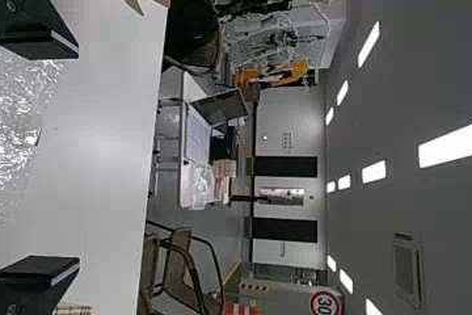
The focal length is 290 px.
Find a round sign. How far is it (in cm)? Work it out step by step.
Pixel: (325, 302)
Endpoints: (310, 302), (340, 302)
Span in pixels = 340 − 310 = 30 px
Real span ≈ 44.0 cm
Distance = focal length × real span ÷ span in pixels = 290 × 44.0 ÷ 30 = 425.3 cm
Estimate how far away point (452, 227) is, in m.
2.723
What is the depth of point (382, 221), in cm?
454.9
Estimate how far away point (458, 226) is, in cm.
264.9
